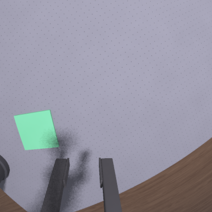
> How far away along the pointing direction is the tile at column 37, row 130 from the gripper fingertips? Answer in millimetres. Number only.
153
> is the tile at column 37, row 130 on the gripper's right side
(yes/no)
no
